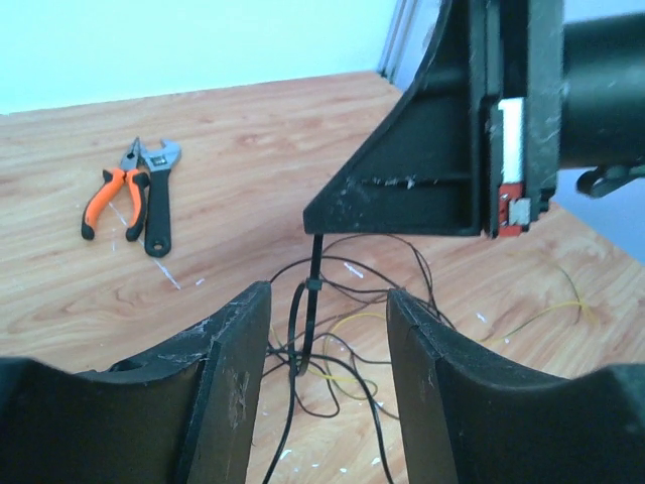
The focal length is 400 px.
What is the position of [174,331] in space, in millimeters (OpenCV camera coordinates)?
(-131, 73, 334)

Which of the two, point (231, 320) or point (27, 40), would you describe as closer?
point (231, 320)

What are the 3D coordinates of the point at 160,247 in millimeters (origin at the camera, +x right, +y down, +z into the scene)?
(-167, 2, 390)

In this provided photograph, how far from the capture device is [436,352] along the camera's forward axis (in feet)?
0.28

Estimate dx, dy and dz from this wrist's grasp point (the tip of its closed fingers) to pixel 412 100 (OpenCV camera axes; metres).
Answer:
(0.035, -0.078, 0.010)

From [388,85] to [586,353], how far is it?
0.59 meters

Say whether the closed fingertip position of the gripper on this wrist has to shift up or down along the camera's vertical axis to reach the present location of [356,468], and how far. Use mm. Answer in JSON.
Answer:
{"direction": "down", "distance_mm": 146}

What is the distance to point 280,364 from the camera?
33.2cm

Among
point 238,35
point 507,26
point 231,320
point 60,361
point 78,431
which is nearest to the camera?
point 78,431

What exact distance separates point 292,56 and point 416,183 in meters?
0.63

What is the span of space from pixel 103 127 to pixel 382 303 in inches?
16.61

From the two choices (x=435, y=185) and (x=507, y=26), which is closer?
(x=507, y=26)

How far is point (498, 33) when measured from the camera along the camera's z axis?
0.448ft

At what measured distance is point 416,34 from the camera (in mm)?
786

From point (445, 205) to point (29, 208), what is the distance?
418 millimetres

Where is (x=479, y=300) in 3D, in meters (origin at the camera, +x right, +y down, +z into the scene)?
(0.164, 0.060, 0.429)

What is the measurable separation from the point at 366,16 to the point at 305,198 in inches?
18.25

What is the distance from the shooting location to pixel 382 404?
0.33m

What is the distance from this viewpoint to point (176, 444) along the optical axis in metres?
0.06

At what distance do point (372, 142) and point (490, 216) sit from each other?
0.190 ft

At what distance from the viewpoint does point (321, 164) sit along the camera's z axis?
21.48 inches

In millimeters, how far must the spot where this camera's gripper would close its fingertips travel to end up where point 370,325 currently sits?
240

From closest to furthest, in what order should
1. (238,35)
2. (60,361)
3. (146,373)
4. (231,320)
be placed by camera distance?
(146,373)
(231,320)
(60,361)
(238,35)

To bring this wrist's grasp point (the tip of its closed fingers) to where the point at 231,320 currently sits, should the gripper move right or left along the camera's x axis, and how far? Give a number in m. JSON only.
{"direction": "left", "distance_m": 0.025}

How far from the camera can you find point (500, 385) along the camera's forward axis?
60 millimetres

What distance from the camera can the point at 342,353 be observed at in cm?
35.2

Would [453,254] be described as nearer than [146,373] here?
No
